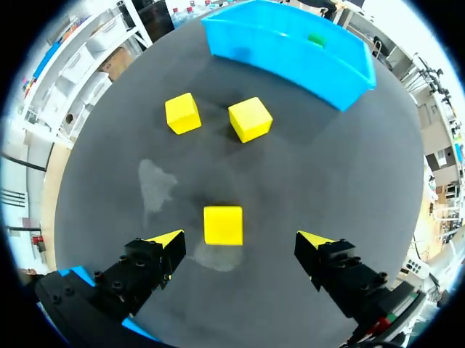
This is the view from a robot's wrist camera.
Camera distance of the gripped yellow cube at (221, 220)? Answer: 11.6 cm
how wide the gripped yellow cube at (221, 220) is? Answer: 3.0 cm
